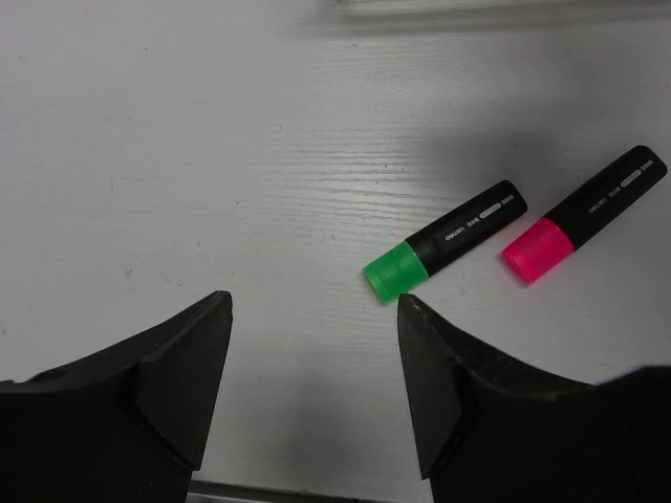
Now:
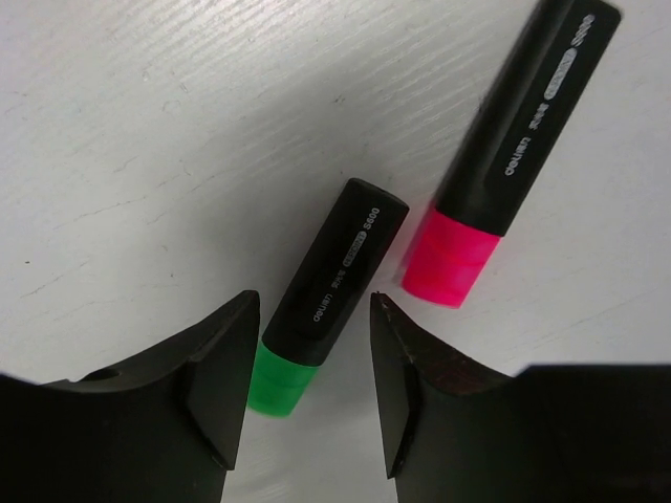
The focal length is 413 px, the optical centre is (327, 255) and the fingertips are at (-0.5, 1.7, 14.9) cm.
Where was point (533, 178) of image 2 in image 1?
[604, 224]
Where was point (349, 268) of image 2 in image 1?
[482, 220]
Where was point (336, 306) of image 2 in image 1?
[462, 238]
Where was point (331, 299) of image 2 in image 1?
[463, 231]
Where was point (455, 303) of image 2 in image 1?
[530, 280]
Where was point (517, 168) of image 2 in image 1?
[596, 211]
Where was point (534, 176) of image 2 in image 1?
[605, 223]
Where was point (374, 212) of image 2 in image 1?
[511, 197]
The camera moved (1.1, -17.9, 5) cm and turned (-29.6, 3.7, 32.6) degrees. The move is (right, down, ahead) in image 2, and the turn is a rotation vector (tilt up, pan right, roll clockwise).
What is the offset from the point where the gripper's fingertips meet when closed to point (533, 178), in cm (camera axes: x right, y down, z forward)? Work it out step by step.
Match in image 1: (604, 224)
Lens distortion: small
Without the rotation = (604, 224) rotated by (29.6, -3.7, -32.6) degrees = (502, -200)
Shift in y = -200 - 178 = -378 px
Pixels from centre = -200 - 255 = -455 px
Depth = (focal length * move down - pixels from centre * move ahead) / shift = (413 * (-17.9) - (-455) * 5) / (-378) = (-7392.7 - (-2275)) / (-378) = -5117.7 / (-378) = 13.5 cm
Right of the camera = (x - centre x) * depth / focal length = (533 - 327) * 13.5 / 413 = 6.7 cm
Down from the camera = (y - centre y) * depth / focal length = (178 - 255) * 13.5 / 413 = -2.5 cm
From the fingertips = (right, down, depth) - fingertips = (6.7, -2.5, 13.5) - (-0.5, 1.7, 14.9) = (7.2, -4.2, -1.4) cm
Between the fingers? no
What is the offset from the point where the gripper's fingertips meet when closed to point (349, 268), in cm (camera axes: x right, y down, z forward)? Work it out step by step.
Match in image 1: (482, 220)
Lens distortion: small
Without the rotation = (482, 220) rotated by (29.6, -3.7, -32.6) degrees = (366, -111)
Shift in y = -111 - 268 = -379 px
Pixels from centre = -111 - 255 = -366 px
Depth = (focal length * move down - pixels from centre * move ahead) / shift = (413 * (-17.9) - (-366) * 5) / (-379) = (-7392.7 - (-1830)) / (-379) = -5562.7 / (-379) = 14.7 cm
Right of the camera = (x - centre x) * depth / focal length = (349 - 327) * 14.7 / 413 = 0.8 cm
Down from the camera = (y - centre y) * depth / focal length = (268 - 255) * 14.7 / 413 = 0.5 cm
From the fingertips = (right, down, depth) - fingertips = (0.8, 0.5, 14.7) - (-0.5, 1.7, 14.9) = (1.3, -1.2, -0.2) cm
Between the fingers? maybe
